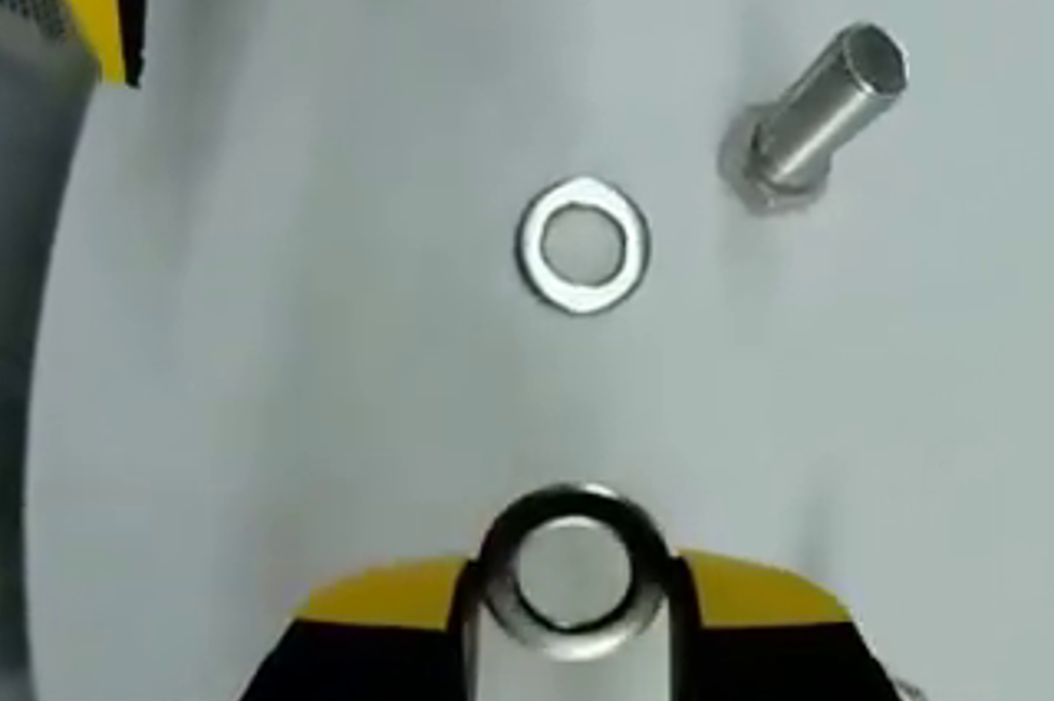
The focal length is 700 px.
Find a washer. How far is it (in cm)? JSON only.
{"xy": [591, 192], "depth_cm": 18.8}
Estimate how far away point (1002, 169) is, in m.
0.200
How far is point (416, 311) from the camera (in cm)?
18.0
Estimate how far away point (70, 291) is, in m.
0.175
